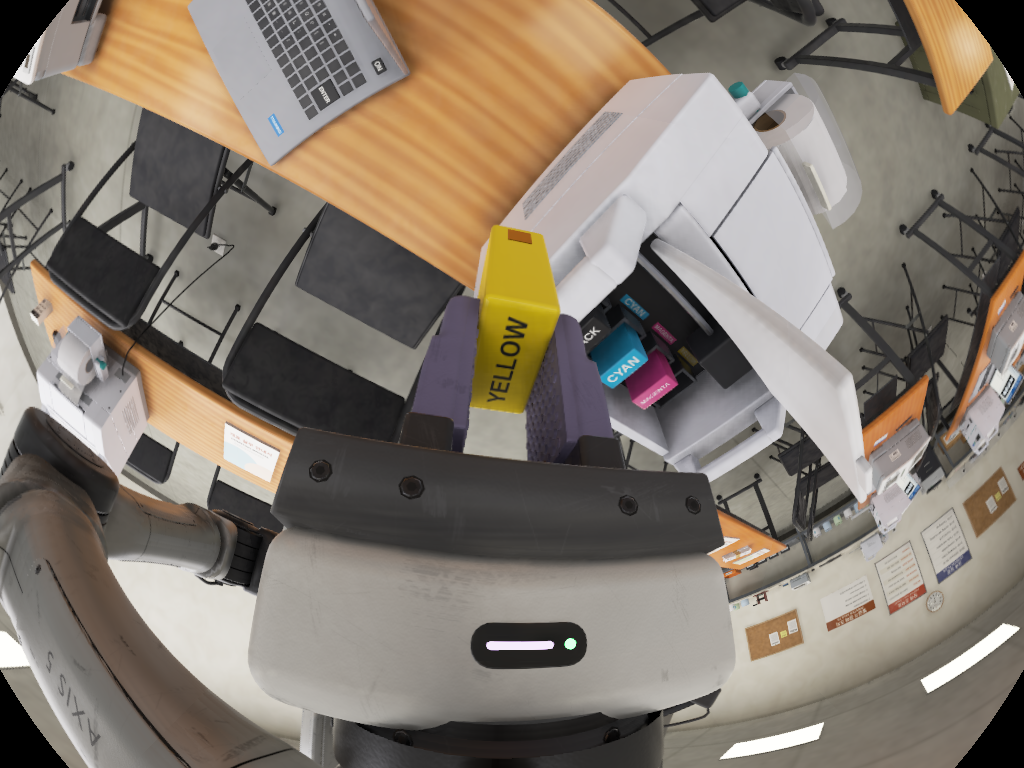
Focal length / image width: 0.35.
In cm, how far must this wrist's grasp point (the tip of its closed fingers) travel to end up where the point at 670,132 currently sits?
18.8

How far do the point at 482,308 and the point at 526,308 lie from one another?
0.52 inches

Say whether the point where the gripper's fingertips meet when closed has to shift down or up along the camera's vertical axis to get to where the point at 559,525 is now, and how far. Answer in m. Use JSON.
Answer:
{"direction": "down", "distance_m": 0.041}

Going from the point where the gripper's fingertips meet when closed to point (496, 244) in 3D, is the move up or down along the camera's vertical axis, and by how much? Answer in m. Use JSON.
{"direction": "up", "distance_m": 0.039}

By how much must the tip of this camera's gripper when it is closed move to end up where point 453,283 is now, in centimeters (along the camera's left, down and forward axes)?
(13.8, -22.7, 68.8)

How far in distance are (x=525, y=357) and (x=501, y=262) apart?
0.034 meters

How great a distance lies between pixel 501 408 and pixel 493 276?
5.0 centimetres

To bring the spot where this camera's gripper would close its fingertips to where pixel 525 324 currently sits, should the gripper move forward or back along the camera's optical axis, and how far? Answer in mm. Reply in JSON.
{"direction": "back", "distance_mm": 24}

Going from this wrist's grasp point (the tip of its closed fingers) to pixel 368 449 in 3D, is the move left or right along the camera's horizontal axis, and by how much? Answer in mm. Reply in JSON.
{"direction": "left", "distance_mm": 25}

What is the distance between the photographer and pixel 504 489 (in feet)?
0.212

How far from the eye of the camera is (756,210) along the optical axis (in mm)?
208

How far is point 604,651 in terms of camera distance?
0.151 ft

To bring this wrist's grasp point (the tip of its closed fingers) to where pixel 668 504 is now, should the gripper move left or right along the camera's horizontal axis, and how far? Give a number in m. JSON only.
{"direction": "right", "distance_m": 0.037}

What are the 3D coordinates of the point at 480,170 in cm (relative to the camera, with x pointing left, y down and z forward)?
(4.2, -28.4, 41.0)

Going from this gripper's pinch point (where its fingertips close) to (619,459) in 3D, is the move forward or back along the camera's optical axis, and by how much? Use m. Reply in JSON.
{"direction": "back", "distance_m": 0.049}

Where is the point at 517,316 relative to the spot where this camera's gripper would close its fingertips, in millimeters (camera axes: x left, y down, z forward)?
(-4, -6, -26)

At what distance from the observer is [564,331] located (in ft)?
0.367

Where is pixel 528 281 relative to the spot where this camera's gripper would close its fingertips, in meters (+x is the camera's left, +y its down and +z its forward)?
(-0.008, -0.019, -0.019)

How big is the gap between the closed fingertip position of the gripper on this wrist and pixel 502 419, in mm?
1758

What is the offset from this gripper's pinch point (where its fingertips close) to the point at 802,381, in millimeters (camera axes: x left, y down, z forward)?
(-144, 13, 1)
